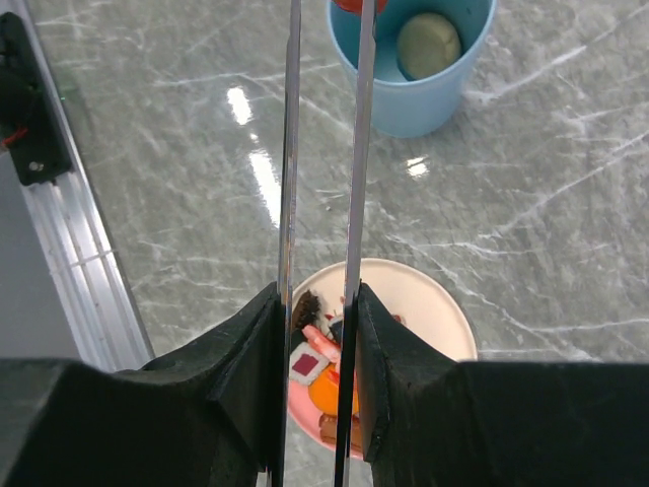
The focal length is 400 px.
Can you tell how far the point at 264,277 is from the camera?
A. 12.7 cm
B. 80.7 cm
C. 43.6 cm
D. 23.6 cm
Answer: C
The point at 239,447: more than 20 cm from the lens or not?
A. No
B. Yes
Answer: A
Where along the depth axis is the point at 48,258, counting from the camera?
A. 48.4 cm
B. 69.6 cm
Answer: A
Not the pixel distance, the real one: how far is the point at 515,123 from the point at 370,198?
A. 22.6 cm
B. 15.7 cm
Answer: B
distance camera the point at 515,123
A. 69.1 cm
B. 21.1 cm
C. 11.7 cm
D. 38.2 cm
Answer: D
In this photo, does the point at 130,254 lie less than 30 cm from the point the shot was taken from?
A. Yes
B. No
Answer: B
